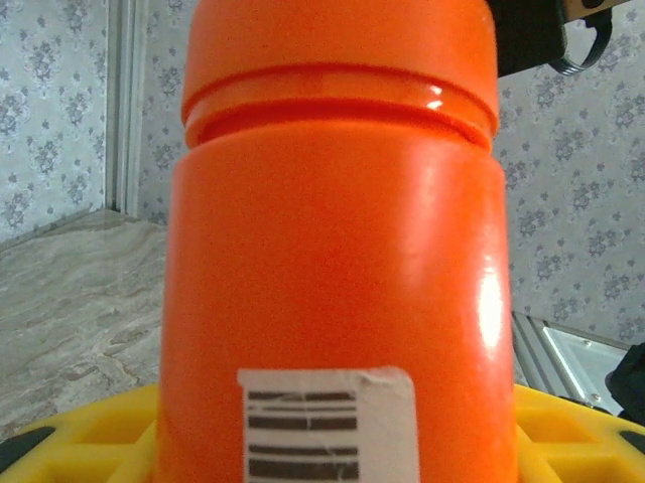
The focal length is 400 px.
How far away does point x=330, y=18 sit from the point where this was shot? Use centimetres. around 5.1 cm
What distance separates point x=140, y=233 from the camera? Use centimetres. around 62.9 cm
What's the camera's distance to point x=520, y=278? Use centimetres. around 67.7 cm
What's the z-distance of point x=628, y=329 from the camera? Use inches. around 26.5 in
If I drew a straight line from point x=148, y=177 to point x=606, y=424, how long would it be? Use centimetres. around 77.4 cm
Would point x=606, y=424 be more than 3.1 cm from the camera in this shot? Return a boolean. true
